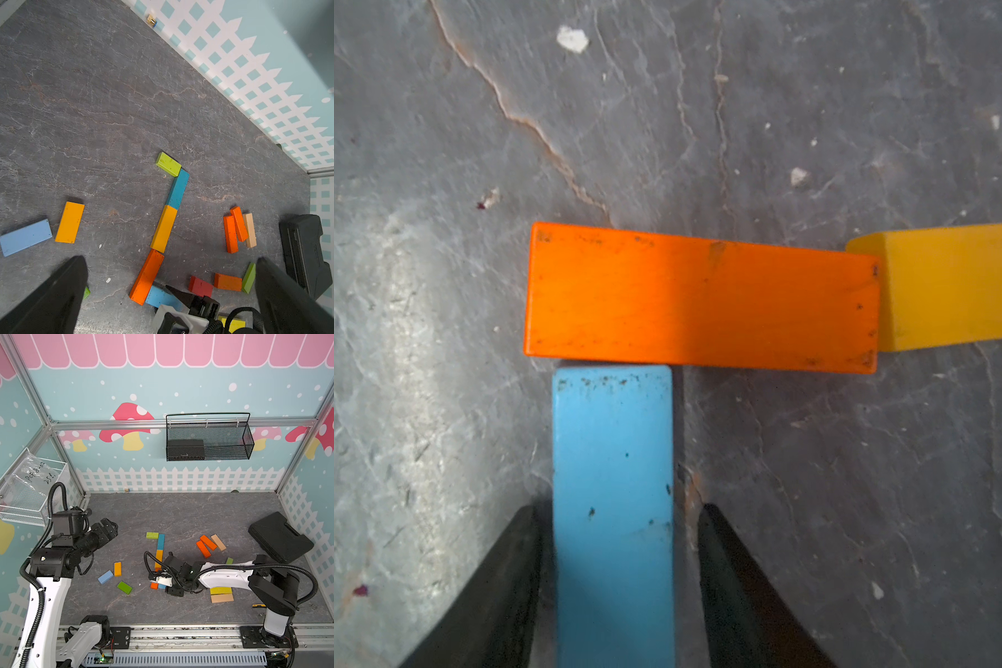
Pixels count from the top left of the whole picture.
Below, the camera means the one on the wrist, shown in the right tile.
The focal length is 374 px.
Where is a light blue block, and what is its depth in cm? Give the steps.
Pixel: (614, 439)
Opposite edges: (552, 515), (673, 515)
Size in pixels = 673 − 552 = 121 px
True size ≈ 2.9 cm
Depth = focal length × true size / size in pixels = 374 × 2.9 / 121 = 9.0 cm
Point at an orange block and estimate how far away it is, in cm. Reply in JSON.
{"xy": [702, 298], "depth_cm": 9.2}
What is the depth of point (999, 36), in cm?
11.8
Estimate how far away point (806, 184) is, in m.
0.11
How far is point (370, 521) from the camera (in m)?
0.10
